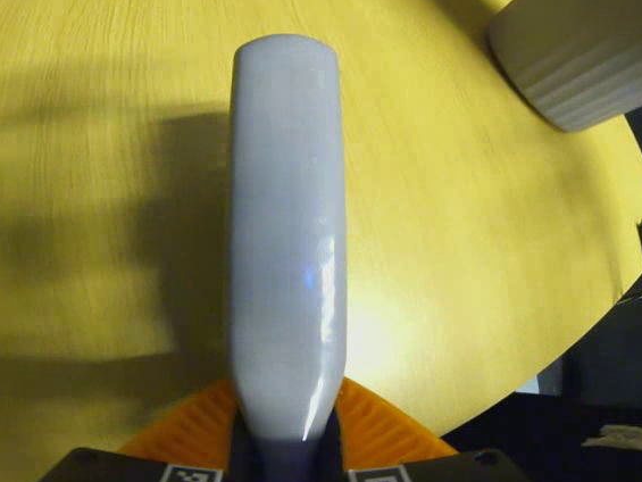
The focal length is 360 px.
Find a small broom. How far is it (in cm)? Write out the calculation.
Pixel: (286, 230)
Opposite edges: (228, 325), (347, 325)
Size in pixels = 347 - 228 = 119 px
True size: about 3.3 cm
Distance = focal length * true size / size in pixels = 360 * 3.3 / 119 = 10.0 cm
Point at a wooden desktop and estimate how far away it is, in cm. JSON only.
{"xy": [40, 138], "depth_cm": 16.4}
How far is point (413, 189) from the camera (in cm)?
22.9
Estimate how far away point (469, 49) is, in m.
0.300
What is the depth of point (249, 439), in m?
0.091
